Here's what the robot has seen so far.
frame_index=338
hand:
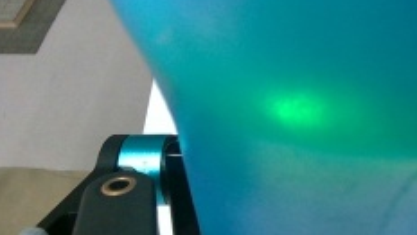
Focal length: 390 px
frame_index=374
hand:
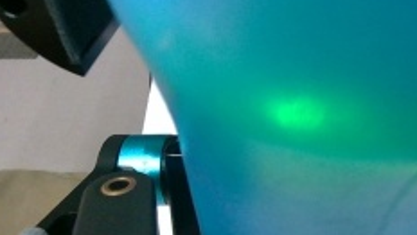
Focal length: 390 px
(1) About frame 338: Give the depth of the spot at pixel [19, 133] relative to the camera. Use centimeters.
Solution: Maybe 119 centimeters.
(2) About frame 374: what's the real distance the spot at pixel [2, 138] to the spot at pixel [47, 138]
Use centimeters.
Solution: That's roughly 13 centimeters.
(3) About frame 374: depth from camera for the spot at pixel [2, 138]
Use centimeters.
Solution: 120 centimeters from the camera.
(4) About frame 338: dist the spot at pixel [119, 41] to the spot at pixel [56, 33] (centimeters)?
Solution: It comes to 24 centimeters.
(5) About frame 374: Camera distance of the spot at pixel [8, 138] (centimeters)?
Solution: The spot at pixel [8, 138] sits about 120 centimeters away.
